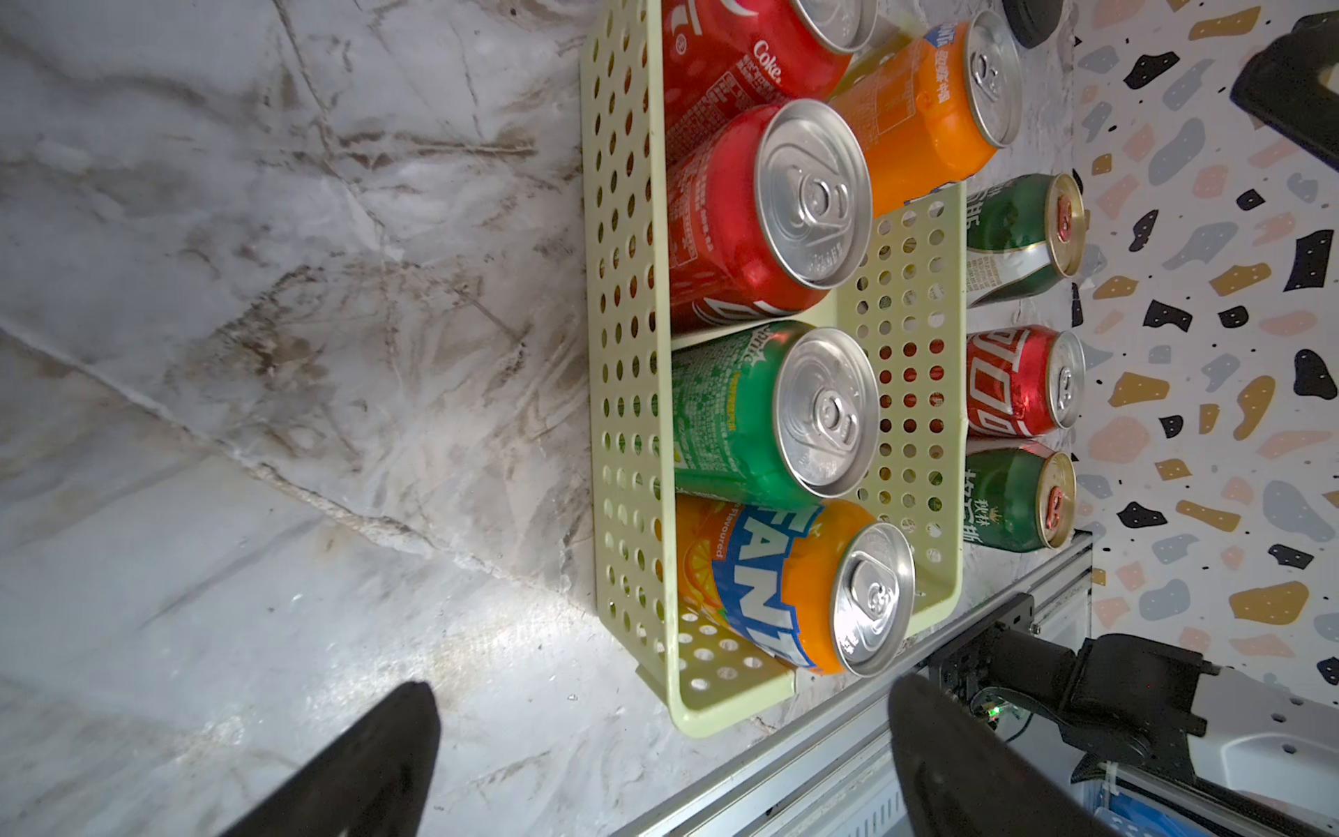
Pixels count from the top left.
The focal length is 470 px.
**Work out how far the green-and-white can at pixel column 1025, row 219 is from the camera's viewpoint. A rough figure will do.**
0.26 meters

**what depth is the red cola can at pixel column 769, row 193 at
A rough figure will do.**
0.14 meters

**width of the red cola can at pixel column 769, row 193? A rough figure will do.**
0.07 meters

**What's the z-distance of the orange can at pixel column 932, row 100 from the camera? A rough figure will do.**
0.20 meters

